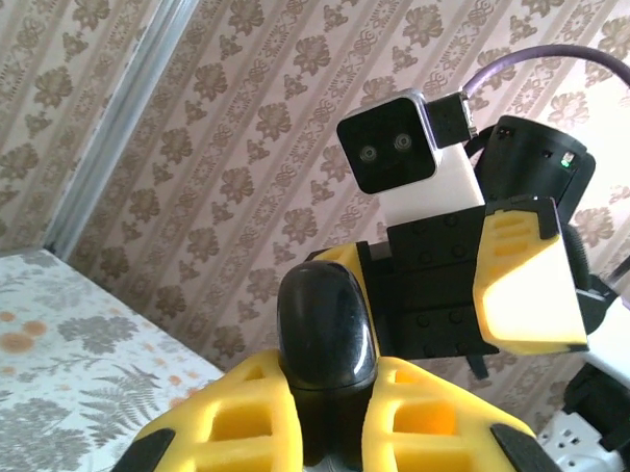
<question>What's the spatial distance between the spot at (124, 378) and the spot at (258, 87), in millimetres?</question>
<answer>527 mm</answer>
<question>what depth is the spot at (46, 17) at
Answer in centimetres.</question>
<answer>55.3 cm</answer>
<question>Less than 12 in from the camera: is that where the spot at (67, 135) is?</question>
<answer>no</answer>
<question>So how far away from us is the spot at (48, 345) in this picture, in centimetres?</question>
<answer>57.1 cm</answer>
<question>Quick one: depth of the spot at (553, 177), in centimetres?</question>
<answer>23.6 cm</answer>
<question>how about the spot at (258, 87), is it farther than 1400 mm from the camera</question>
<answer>no</answer>
